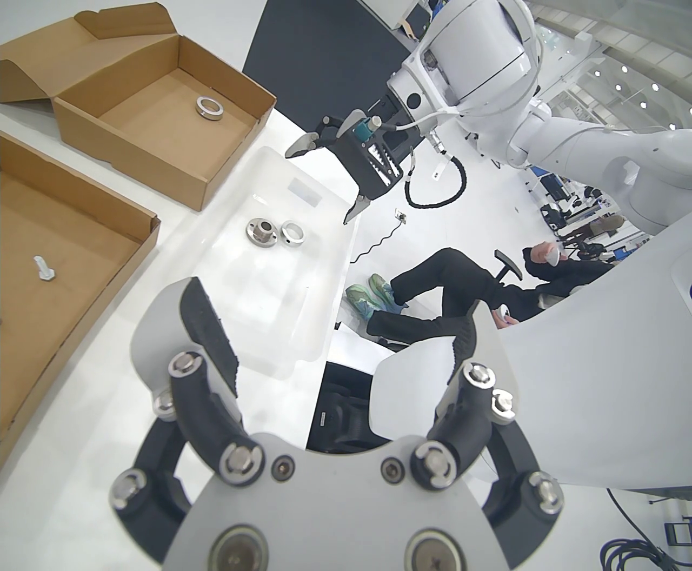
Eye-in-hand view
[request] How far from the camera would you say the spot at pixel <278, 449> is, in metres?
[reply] roughly 0.060 metres
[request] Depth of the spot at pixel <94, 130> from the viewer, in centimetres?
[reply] roughly 30.9 centimetres
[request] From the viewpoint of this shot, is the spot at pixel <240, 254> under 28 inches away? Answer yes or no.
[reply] yes
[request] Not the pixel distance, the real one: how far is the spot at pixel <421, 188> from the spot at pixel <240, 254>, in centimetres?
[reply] roughly 270.0 centimetres
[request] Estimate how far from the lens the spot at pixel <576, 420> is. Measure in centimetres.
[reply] roughly 26.3 centimetres
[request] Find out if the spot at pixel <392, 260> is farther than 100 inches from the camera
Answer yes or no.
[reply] no
